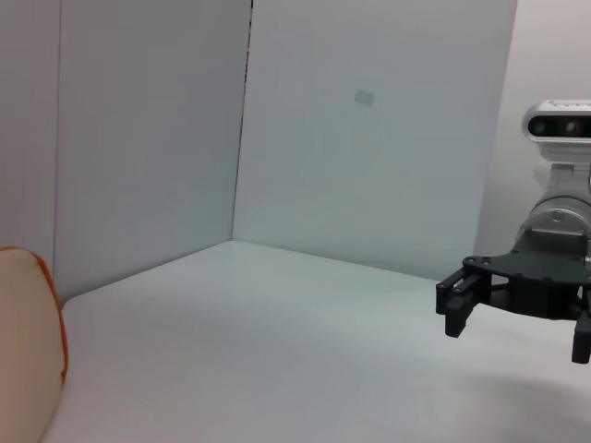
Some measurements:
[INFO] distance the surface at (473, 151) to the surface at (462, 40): 164 mm.
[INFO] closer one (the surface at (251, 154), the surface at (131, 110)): The surface at (131, 110).
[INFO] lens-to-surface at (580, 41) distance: 1573 mm.
